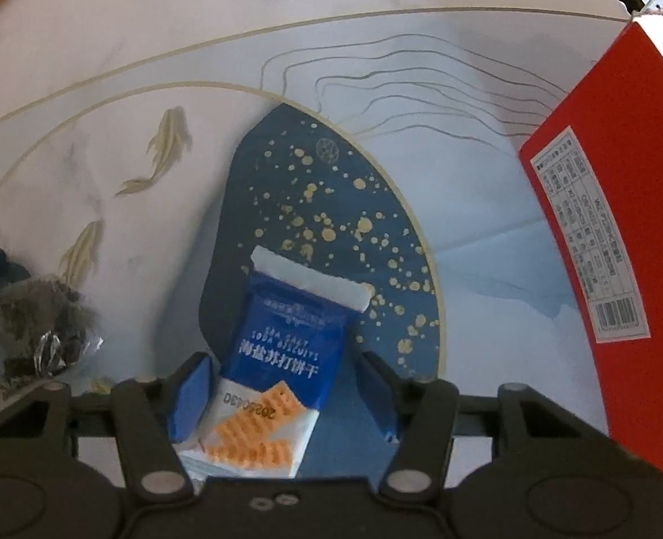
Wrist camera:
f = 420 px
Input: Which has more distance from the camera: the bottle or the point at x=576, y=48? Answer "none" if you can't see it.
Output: none
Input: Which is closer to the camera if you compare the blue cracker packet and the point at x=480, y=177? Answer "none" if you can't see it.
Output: The blue cracker packet.
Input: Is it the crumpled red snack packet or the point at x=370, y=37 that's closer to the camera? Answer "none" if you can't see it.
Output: none
